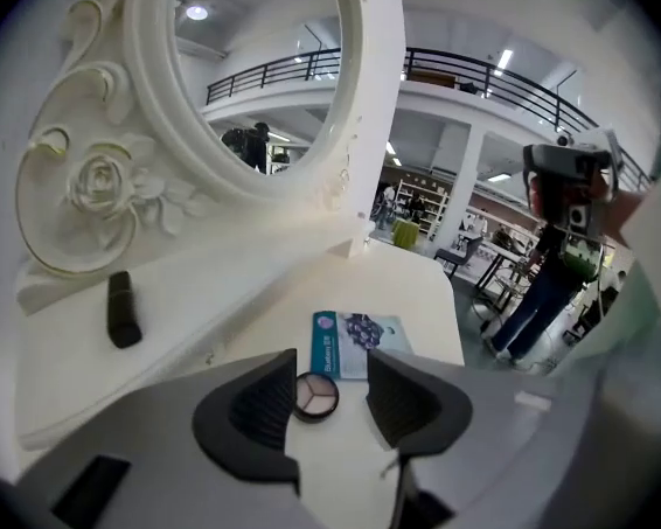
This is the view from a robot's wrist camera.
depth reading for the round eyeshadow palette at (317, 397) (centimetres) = 15.2
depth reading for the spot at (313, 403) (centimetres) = 14.6
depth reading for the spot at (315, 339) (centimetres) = 23.1
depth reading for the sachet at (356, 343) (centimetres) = 23.4
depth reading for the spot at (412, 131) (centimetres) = 294.6
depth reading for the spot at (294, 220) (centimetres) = 39.6
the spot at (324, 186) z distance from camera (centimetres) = 45.4
